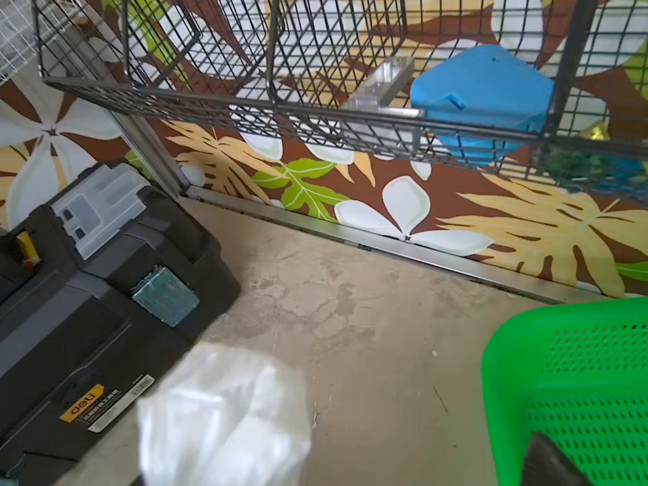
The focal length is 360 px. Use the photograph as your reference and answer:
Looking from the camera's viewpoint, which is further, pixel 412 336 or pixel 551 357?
pixel 412 336

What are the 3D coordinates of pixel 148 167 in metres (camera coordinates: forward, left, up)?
(0.664, 0.318, 0.126)

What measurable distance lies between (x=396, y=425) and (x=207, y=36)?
0.45 m

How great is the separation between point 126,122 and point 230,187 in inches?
7.50

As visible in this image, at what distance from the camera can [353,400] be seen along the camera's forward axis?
40.5cm

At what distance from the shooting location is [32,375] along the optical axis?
1.162 feet

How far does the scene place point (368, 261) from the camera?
503mm

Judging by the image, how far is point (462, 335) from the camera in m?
0.41

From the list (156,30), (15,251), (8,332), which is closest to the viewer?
(8,332)

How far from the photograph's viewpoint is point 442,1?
0.28 m

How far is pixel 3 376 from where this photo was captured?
33.6 cm

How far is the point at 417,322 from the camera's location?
43.7 centimetres

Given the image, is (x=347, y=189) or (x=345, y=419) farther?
(x=347, y=189)

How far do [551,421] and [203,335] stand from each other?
1.380 ft

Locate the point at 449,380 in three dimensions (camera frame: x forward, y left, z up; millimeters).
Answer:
(391, -138, -140)

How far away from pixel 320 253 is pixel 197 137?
0.890 feet

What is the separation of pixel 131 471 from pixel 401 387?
0.35m

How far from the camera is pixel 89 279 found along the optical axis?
36.6 cm

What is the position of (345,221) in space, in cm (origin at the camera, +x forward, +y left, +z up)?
(57.2, -3.3, 3.0)

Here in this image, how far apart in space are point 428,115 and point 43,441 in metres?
0.49

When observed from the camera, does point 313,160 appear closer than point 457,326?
No

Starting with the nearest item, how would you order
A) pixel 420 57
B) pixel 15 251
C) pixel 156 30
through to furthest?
1. pixel 420 57
2. pixel 15 251
3. pixel 156 30

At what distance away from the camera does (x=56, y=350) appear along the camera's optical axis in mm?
360
